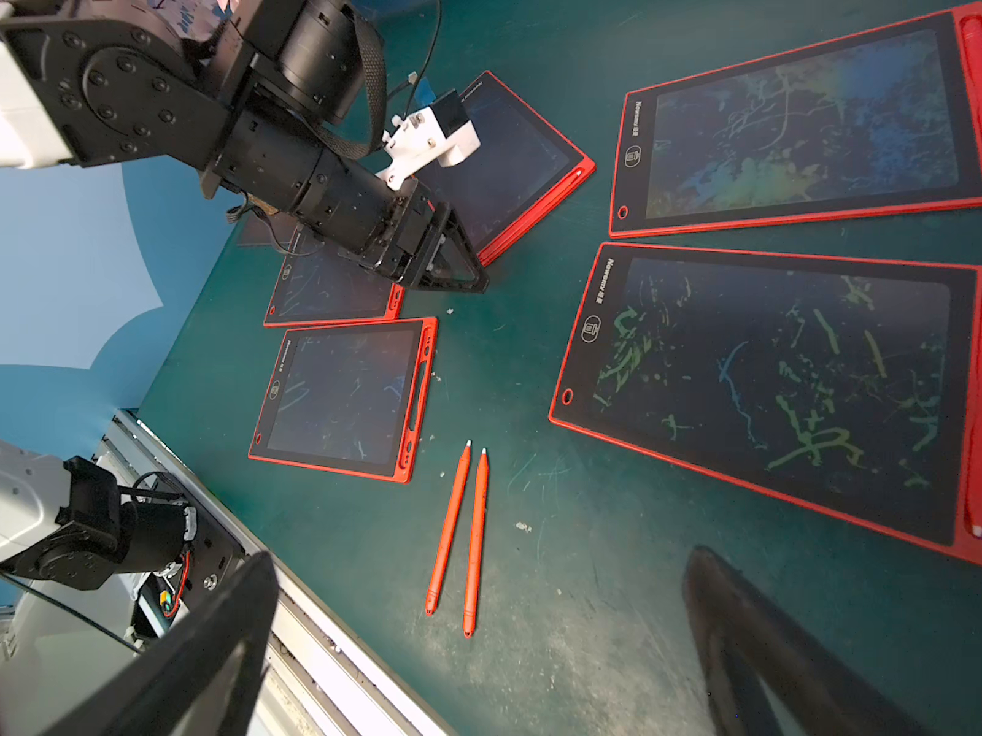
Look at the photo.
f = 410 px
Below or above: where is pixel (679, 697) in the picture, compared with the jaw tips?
below
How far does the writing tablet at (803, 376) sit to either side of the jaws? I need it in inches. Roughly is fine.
8 inches right
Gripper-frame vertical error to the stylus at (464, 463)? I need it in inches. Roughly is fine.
6 inches down
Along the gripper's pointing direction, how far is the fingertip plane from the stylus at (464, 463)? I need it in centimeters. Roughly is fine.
19 centimeters
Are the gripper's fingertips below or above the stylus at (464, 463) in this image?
below
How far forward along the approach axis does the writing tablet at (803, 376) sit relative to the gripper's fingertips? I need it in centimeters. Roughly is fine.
15 centimeters
